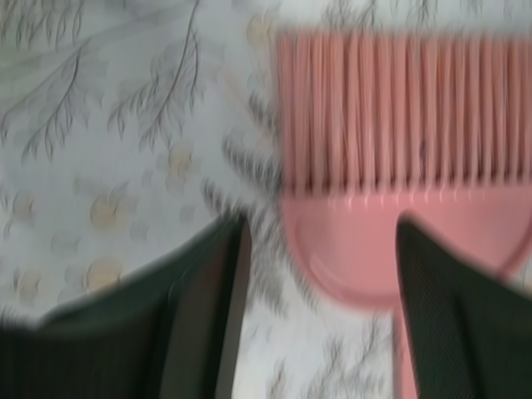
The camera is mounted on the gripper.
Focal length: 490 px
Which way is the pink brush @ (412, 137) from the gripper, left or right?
right
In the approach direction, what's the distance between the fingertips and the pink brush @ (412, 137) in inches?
around 2.2 inches
